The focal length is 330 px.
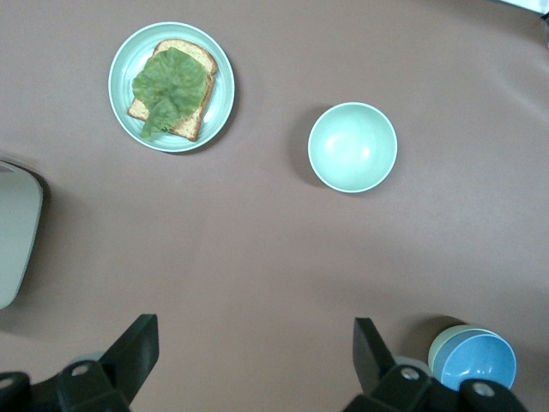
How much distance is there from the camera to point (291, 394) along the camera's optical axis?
0.598 metres

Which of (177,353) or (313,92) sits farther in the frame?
(177,353)

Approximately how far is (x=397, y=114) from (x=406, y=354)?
0.421 meters

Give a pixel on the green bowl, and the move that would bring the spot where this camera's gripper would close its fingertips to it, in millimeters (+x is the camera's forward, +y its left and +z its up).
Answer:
(439, 347), offset (369, -273, -160)

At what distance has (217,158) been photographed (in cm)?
55.6

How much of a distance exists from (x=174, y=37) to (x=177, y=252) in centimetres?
35.1

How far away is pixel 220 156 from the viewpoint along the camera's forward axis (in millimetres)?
555

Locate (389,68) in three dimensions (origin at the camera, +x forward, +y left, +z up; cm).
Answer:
(54.0, -18.4, 23.1)

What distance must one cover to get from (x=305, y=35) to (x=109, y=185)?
410mm

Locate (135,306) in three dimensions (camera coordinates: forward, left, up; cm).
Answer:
(58.3, 25.0, -17.1)

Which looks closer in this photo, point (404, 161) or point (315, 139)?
point (315, 139)

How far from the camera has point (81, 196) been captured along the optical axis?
22.17 inches

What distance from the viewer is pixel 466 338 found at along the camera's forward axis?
0.506 metres

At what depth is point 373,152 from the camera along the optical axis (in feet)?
1.759

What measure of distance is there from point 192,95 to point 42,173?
29.4cm

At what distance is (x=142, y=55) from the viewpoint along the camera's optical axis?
0.532m

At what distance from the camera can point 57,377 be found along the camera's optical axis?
10.2cm

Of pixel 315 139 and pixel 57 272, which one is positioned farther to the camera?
pixel 57 272
